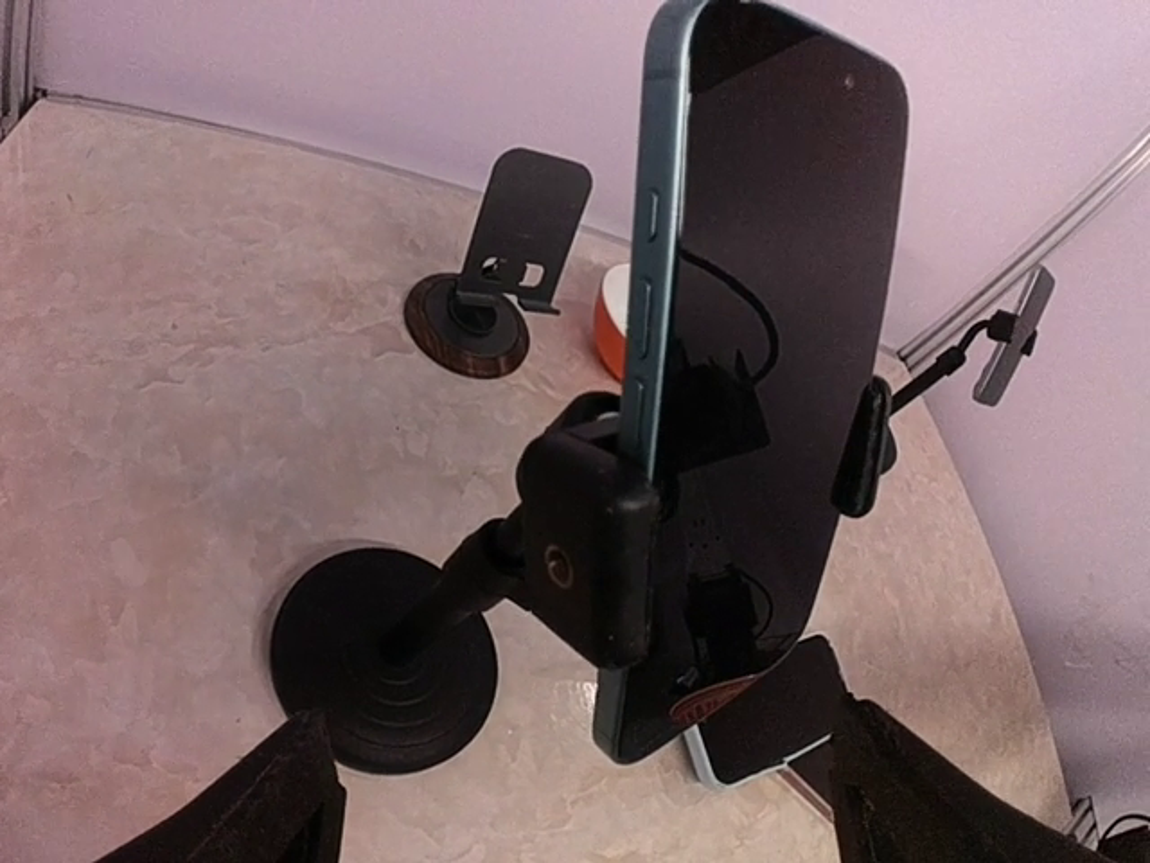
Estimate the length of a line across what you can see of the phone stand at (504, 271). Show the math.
Physical span: about 15.5 cm
Opposite edges: (442, 366), (576, 163)
Span in pixels = sqrt((576 - 442)^2 + (366 - 163)^2) = 243 px
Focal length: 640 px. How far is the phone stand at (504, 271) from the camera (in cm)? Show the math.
Depth = focal length * physical span / span in pixels = 640 * 15.5 / 243 = 40.8 cm
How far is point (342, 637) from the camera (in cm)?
26.8
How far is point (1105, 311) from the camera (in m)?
0.657
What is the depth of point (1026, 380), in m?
0.766
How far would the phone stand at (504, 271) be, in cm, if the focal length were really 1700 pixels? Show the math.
Depth = focal length * physical span / span in pixels = 1700 * 15.5 / 243 = 108.4 cm
